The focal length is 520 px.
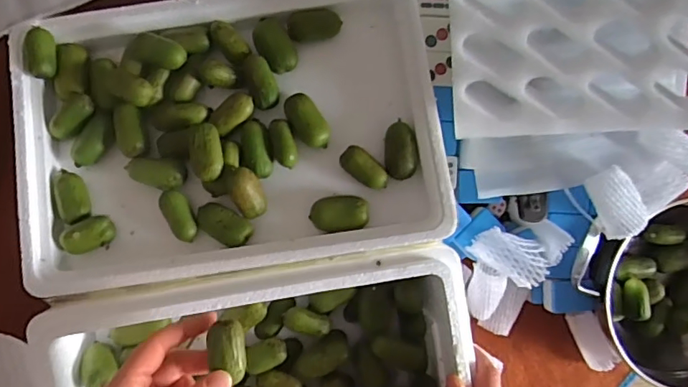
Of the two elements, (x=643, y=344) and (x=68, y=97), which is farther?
(x=643, y=344)

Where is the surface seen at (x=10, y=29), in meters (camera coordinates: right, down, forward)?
(-0.278, -0.137, 0.431)

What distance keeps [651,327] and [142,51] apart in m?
0.558

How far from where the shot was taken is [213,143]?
413 millimetres

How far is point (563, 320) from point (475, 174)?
0.207 metres

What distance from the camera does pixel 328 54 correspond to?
18.24 inches

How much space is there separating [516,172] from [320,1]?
221 millimetres

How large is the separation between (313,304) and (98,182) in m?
0.214

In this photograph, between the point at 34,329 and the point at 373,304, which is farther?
the point at 373,304

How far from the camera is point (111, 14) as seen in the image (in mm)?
442

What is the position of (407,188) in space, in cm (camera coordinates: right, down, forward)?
(5.3, -0.4, 43.4)

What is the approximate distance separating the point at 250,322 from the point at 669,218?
16.49 inches

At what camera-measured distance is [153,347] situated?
1.105 ft

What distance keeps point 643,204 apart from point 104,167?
457 mm

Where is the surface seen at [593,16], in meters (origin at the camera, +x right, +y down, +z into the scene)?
(0.168, -0.119, 0.355)

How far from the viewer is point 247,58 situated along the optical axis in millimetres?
439

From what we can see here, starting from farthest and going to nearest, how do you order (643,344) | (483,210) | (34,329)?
(643,344) → (483,210) → (34,329)

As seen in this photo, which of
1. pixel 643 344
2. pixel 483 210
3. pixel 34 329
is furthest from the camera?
pixel 643 344

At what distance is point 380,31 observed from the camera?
0.451 metres

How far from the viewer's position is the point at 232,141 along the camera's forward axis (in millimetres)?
434

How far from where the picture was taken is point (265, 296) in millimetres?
401

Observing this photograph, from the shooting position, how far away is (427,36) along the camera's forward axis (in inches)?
18.42

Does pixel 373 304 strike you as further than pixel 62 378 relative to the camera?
Yes
